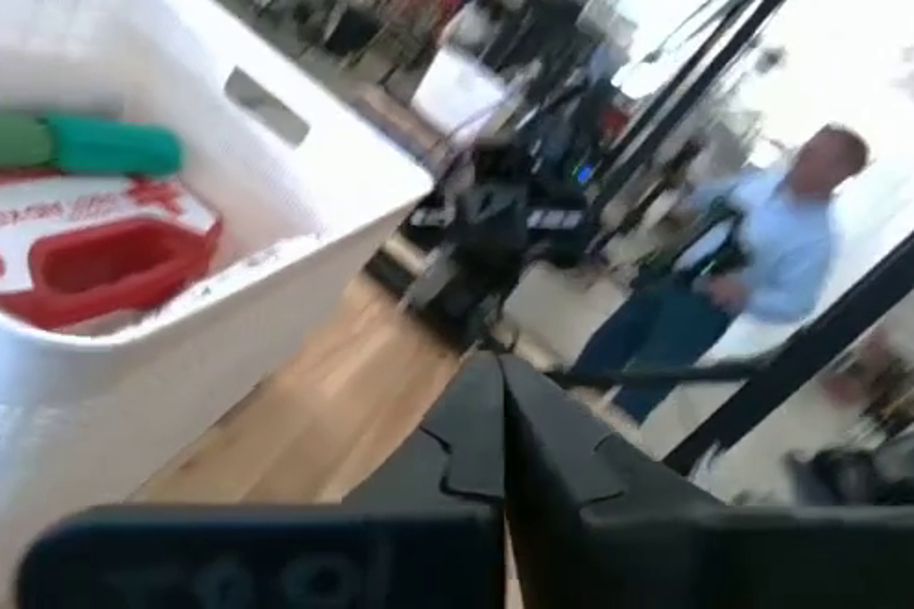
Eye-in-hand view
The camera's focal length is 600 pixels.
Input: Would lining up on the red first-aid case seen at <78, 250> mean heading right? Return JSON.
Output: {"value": false}
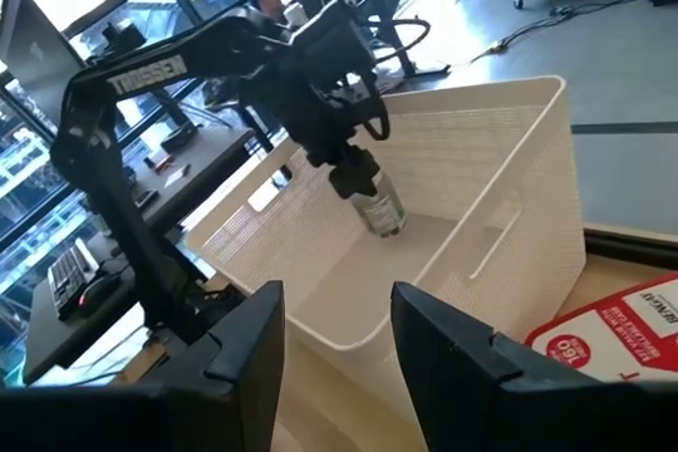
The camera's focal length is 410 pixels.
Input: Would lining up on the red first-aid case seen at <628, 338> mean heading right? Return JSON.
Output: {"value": true}
